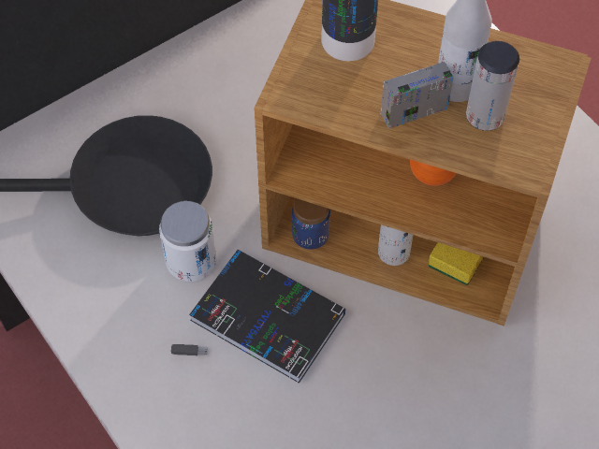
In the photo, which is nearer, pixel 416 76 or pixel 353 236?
pixel 416 76

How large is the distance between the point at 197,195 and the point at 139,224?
0.109m

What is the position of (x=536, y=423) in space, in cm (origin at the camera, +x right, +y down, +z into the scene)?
(36.4, 30.5, 181.8)

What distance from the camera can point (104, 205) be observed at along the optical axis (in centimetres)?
201.1

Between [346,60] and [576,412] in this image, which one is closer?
[346,60]

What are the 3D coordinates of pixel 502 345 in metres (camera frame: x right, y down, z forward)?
(0.322, 0.193, 1.884)

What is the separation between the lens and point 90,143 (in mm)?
2033

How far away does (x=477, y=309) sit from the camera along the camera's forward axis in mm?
1903

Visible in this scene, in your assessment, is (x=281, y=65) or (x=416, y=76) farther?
(x=281, y=65)

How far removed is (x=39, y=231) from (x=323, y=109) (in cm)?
61.5

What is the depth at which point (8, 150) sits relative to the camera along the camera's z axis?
6.800ft

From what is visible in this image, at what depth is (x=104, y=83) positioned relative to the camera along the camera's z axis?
7.040 feet

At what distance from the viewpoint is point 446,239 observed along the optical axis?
1746mm

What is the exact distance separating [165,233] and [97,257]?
18.3 cm

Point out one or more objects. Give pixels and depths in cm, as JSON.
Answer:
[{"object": "can", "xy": [492, 85], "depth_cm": 152.0}, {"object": "book", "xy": [268, 315], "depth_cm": 188.7}]

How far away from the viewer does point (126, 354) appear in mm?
1876

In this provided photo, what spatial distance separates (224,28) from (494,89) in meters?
0.812

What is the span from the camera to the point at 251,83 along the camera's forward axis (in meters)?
2.146
